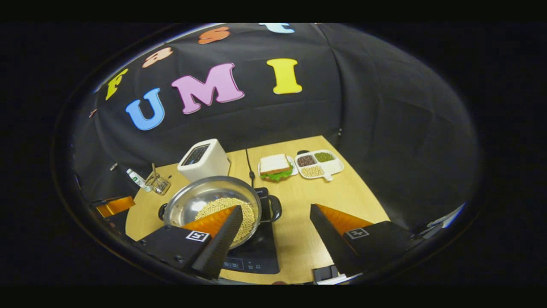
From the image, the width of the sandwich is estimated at 0.101 metres.
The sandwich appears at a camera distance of 0.394 metres.
